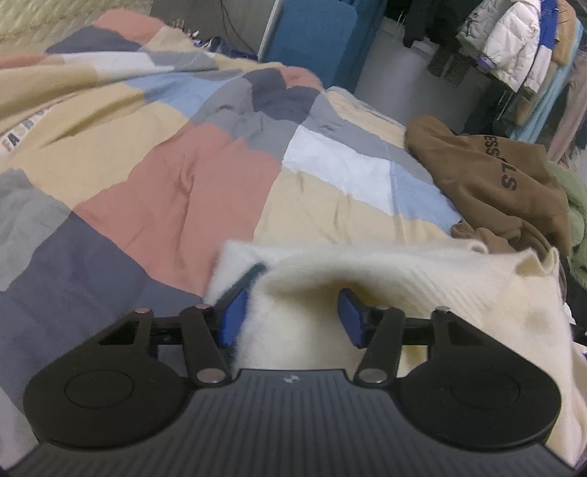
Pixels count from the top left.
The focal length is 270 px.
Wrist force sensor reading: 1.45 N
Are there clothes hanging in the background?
Yes, there are.
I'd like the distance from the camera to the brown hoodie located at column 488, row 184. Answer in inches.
17.3 in
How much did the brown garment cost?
The photo can't tell.
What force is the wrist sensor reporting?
The wrist sensor is reporting a force of 1.45 N.
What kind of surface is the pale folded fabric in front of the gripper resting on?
A bed with a patterned cover
